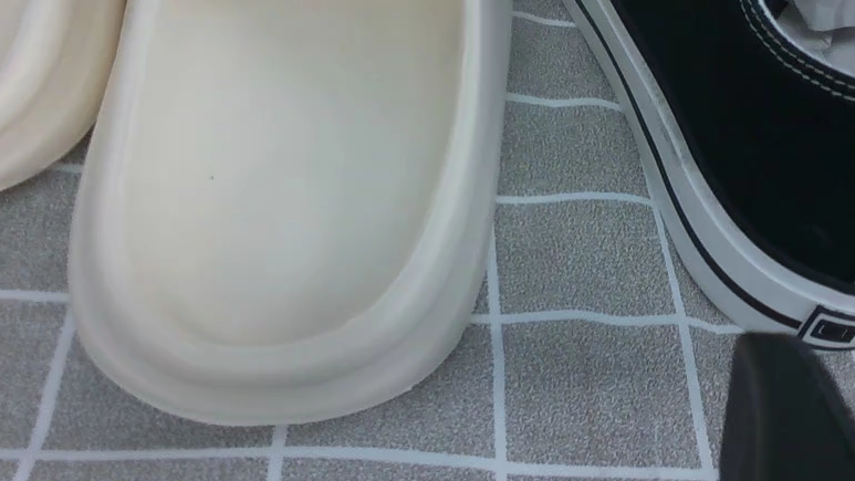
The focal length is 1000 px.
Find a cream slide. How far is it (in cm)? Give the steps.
Location: (288, 188)
Edges: (117, 62), (501, 114)
Size in pixels = sqrt((501 - 117)^2 + (114 - 62)^2) = 388 px
Real size ≈ 8.8 cm
Depth = focal length * real size / size in pixels = 1000 * 8.8 / 388 = 22.7 cm
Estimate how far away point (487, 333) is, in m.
0.234
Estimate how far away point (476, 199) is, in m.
0.226
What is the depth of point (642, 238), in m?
0.266
